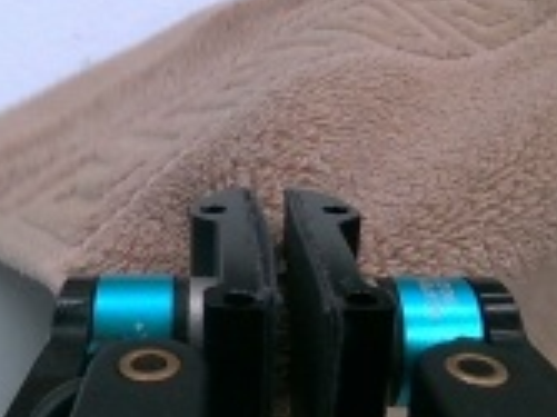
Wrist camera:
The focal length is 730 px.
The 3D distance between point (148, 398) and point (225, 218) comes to 0.043 metres.
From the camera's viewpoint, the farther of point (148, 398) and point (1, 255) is point (1, 255).
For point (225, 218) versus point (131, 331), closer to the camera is point (131, 331).
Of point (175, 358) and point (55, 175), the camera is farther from point (55, 175).
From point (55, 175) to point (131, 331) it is 0.116 metres.
